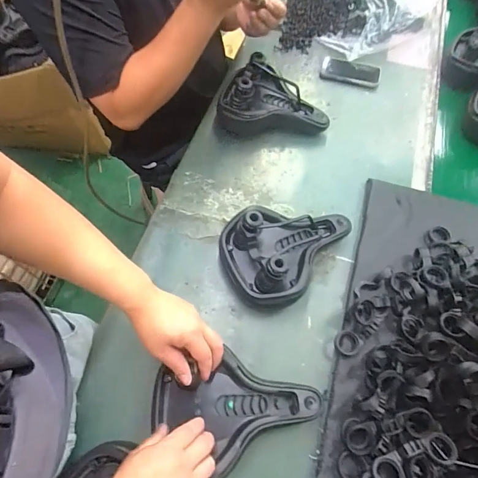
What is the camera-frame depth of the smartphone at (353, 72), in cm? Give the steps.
Edges: (321, 67), (379, 78)
True span across the view ≈ 15.9 cm
Span in pixels = sqrt((379 - 321)^2 + (78 - 67)^2) = 59 px
Focal length ≈ 360 px
Distance = focal length * true span / span in pixels = 360 * 15.9 / 59 = 97.0 cm
